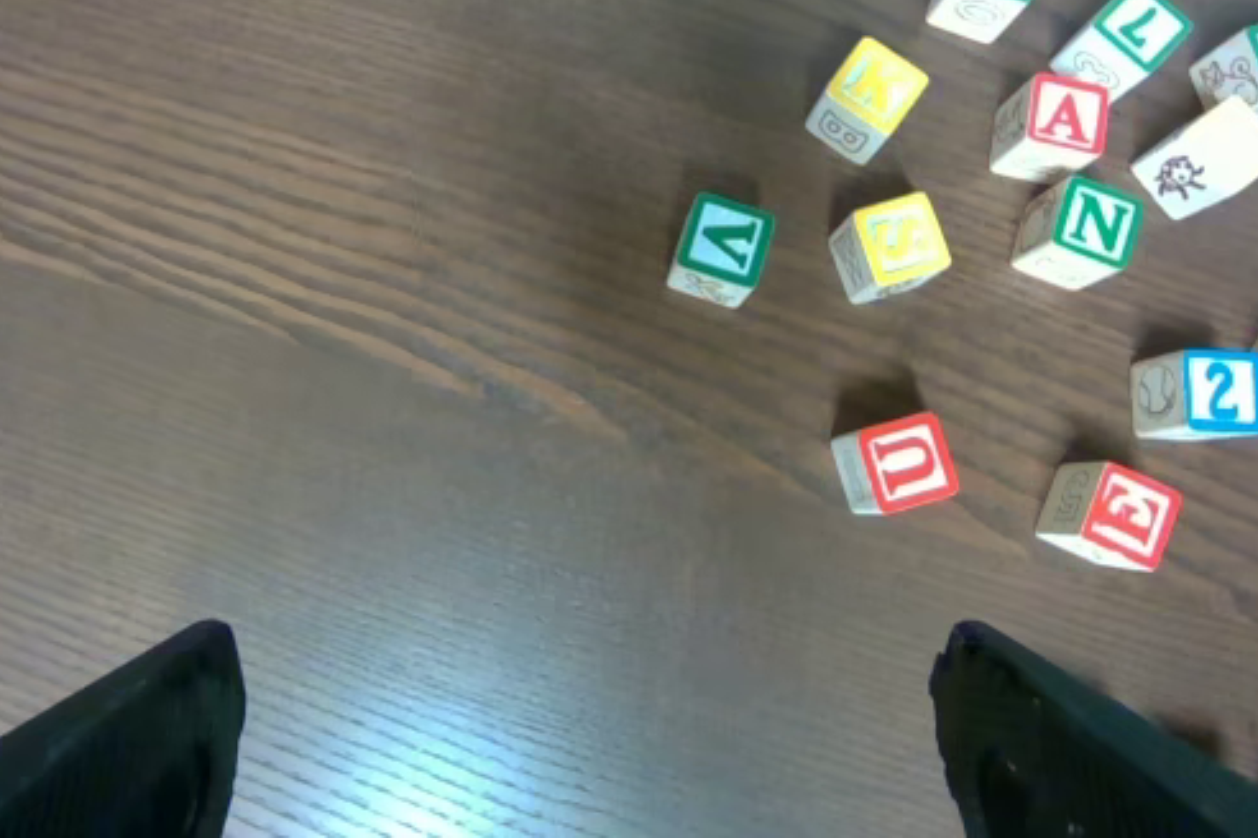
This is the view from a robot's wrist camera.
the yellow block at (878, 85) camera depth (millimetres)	311
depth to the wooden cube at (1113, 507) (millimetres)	289
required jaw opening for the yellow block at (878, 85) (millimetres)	29
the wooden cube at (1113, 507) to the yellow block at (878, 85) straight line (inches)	6.9
